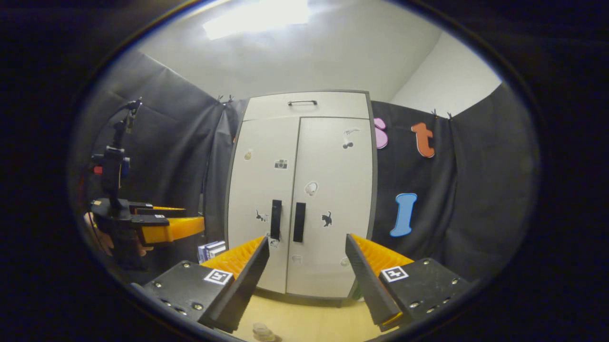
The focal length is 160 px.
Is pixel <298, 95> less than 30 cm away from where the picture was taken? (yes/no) No.
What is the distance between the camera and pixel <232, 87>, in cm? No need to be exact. Approx. 177 cm.
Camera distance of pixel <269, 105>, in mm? Approx. 563 mm.
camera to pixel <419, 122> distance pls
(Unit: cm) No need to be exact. Approx. 80 cm.
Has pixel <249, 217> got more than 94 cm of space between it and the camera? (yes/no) No.
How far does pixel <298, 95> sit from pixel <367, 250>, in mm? Approx. 638 mm.
